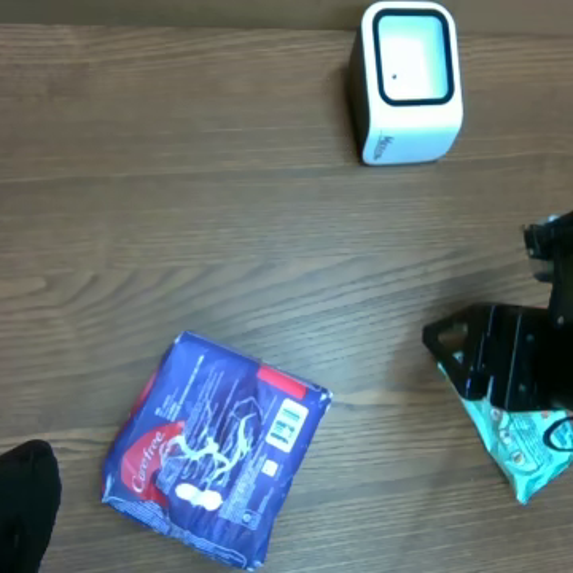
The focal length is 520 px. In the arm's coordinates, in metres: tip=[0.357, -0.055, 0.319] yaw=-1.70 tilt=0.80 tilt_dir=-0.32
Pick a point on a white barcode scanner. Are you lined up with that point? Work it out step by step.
White barcode scanner: at (405, 58)
Going straight down, the gripper lands at: (242, 465)
Error right in the image ≈ 0.122 m
Error up in the image ≈ 0.336 m
Image right, in the arm's axes = (cos(yaw), sin(yaw)) = (cos(-1.70), sin(-1.70)) = (-0.129, -0.992)
Image up, in the arm's axes = (-sin(yaw), cos(yaw)) = (0.992, -0.129)
Move = error right × image right + error up × image up = 0.122 × (-0.129, -0.992) + 0.336 × (0.992, -0.129) = (0.318, -0.164) m
Target = tip + move = (0.357, -0.055) + (0.318, -0.164) = (0.675, -0.219) m
Distance to move = √(0.318² + (-0.164)²) = 0.358 m
Lined up (within 0.02 m)? 0.358 ≥ 0.02, so no
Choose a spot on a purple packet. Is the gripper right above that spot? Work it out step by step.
Purple packet: at (214, 438)
Going straight down, the gripper lands at: (242, 465)
Error right in the image ≈ -0.019 m
Error up in the image ≈ 0.017 m
Image right, in the arm's axes = (cos(yaw), sin(yaw)) = (cos(-1.70), sin(-1.70)) = (-0.129, -0.992)
Image up, in the arm's axes = (-sin(yaw), cos(yaw)) = (0.992, -0.129)
Move = error right × image right + error up × image up = -0.019 × (-0.129, -0.992) + 0.017 × (0.992, -0.129) = (0.019, 0.017) m
Target = tip + move = (0.357, -0.055) + (0.019, 0.017) = (0.376, -0.038) m
Distance to move = √(0.019² + 0.017²) = 0.025 m
Lined up (within 0.02 m)? 0.025 ≥ 0.02, so no
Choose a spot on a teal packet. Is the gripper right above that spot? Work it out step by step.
Teal packet: at (511, 430)
Going straight down, the gripper lands at: (242, 465)
Error right in the image ≈ 0.216 m
Error up in the image ≈ 0.027 m
Image right, in the arm's axes = (cos(yaw), sin(yaw)) = (cos(-1.70), sin(-1.70)) = (-0.129, -0.992)
Image up, in the arm's axes = (-sin(yaw), cos(yaw)) = (0.992, -0.129)
Move = error right × image right + error up × image up = 0.216 × (-0.129, -0.992) + 0.027 × (0.992, -0.129) = (-0.001, -0.218) m
Target = tip + move = (0.357, -0.055) + (-0.001, -0.218) = (0.356, -0.273) m
Distance to move = √((-0.001)² + (-0.218)²) = 0.218 m
Lined up (within 0.02 m)? 0.218 ≥ 0.02, so no
